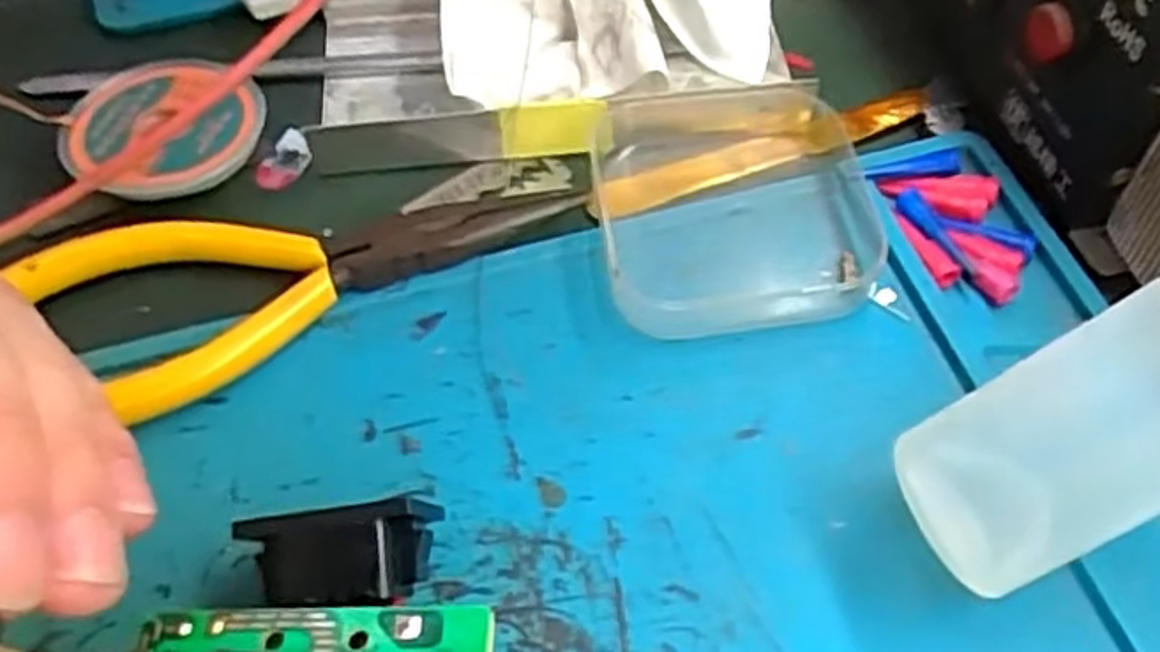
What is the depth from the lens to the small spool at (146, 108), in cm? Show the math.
Edges: (57, 149), (267, 113)
Real size across the line of sight ≈ 5.2 cm
Apparent size = √((267 − 57)² + (149 − 113)²) = 213 px
Focal length ≈ 1050 px
Distance from the camera = focal length × real size ÷ apparent size = 1050 × 5.2 ÷ 213 = 25.6 cm
